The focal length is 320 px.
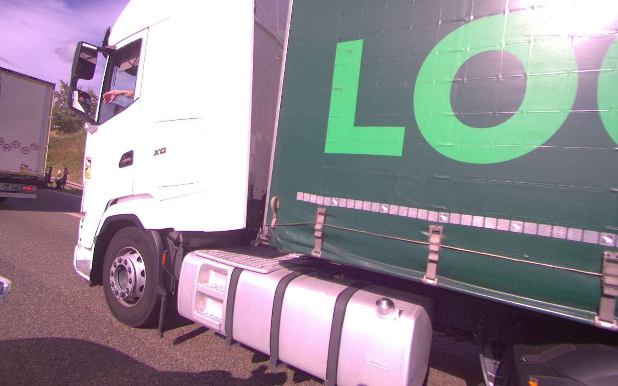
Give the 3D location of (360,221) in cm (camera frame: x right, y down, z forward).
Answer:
(30, 12, 193)

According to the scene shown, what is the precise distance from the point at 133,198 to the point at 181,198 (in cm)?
87

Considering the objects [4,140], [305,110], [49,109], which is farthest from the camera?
[49,109]

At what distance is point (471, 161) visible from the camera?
5.25 ft

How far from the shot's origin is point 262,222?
2567 millimetres

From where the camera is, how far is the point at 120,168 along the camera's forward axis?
3.36m

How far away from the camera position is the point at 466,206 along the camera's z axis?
5.37 feet

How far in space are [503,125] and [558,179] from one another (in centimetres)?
34

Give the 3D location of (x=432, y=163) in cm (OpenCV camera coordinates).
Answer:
(66, -20, 172)

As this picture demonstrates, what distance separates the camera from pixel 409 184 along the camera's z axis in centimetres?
183

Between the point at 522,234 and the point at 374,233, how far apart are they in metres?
0.73

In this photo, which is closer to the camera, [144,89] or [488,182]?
[488,182]

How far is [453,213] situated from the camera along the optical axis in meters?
1.63

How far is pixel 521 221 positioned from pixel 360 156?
0.90 m

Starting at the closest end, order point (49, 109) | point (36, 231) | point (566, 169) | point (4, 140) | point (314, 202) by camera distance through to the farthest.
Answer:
point (566, 169), point (314, 202), point (36, 231), point (4, 140), point (49, 109)

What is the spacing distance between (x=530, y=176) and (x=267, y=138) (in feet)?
7.26

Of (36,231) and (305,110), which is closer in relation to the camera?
(305,110)

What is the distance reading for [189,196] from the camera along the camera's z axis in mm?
2767

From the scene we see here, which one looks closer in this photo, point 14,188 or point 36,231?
point 36,231

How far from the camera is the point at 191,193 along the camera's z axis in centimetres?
273

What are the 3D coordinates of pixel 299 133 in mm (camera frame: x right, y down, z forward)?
(-76, -450, 2160)

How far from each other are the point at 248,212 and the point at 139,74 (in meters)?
1.97

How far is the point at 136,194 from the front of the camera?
10.4 ft
